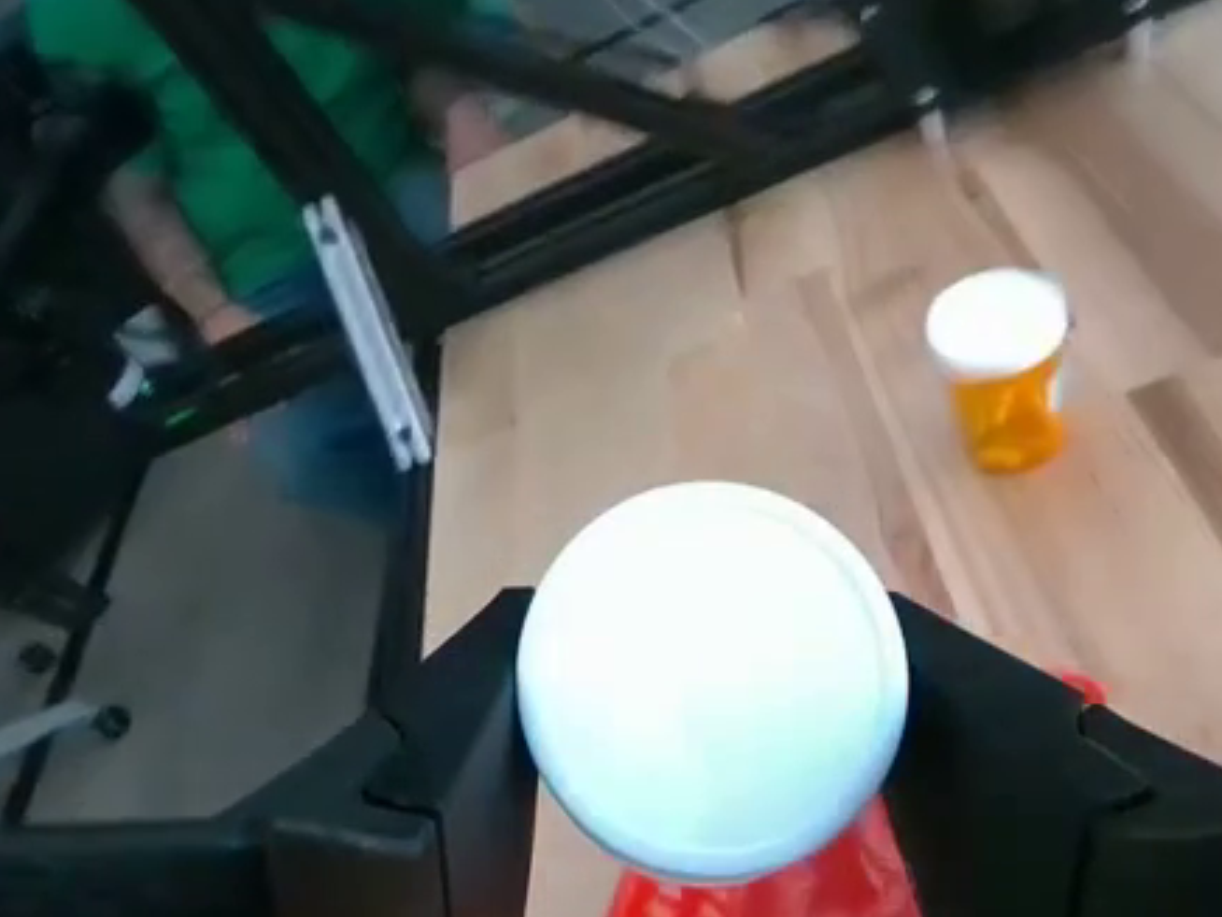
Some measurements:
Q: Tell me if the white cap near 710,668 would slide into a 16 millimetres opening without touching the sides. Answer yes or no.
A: no
